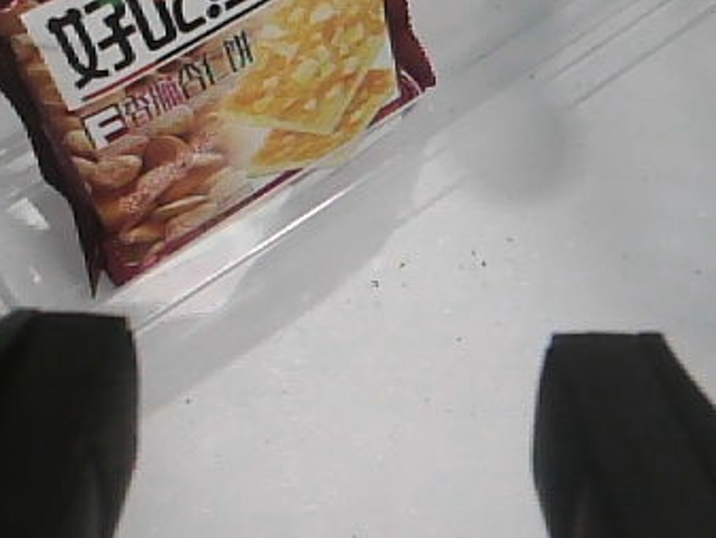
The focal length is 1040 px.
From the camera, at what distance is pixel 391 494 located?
0.350m

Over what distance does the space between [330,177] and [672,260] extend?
131mm

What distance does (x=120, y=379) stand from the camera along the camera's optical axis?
11.0 cm

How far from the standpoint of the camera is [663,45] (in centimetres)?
43.3

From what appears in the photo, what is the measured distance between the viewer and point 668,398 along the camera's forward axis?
102 mm

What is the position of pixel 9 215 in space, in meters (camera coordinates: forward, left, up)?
(0.399, 0.133, 0.020)

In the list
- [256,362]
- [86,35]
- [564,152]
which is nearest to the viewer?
[86,35]

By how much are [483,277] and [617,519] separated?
0.300 meters

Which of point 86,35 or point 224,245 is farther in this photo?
point 224,245

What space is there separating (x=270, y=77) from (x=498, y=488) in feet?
0.506

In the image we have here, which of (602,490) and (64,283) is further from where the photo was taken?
(64,283)

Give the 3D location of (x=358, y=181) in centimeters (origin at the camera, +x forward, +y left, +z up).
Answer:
(40.2, 0.0, 3.4)

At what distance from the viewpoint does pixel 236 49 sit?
1.082ft

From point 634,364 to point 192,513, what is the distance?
0.263m

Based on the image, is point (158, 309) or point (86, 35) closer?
point (86, 35)

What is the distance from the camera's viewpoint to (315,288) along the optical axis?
38.3 centimetres

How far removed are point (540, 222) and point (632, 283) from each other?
0.131 feet

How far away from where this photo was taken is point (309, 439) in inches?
14.10

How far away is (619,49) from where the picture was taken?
43.2 cm

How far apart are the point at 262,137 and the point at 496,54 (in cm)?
12.5

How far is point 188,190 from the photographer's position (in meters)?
0.351

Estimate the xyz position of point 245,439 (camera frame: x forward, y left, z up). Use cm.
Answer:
(35.8, 3.8, -5.6)

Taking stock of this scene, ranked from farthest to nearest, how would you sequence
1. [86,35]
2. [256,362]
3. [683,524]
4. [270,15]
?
[256,362]
[270,15]
[86,35]
[683,524]
